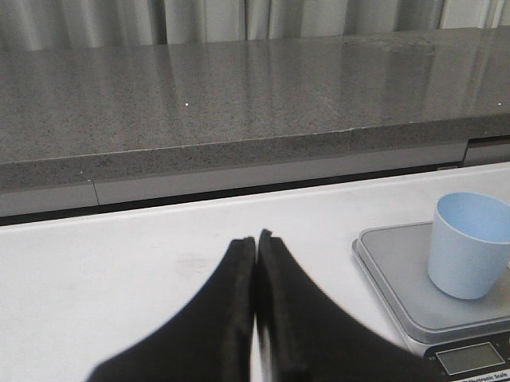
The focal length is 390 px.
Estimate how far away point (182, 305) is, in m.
0.411
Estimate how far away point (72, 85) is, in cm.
75.1
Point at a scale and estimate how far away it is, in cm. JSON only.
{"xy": [459, 334], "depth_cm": 35.4}
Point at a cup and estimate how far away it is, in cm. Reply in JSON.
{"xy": [470, 239], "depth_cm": 33.2}
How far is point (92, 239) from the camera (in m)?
0.508
